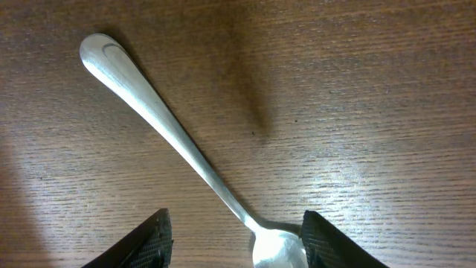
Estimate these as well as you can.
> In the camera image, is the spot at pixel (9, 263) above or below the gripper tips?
Below
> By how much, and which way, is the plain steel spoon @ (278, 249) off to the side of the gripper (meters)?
Right: 0.026 m
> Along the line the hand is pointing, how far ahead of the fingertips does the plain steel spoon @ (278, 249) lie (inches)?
1.3 in
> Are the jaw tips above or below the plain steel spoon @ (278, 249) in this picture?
Above
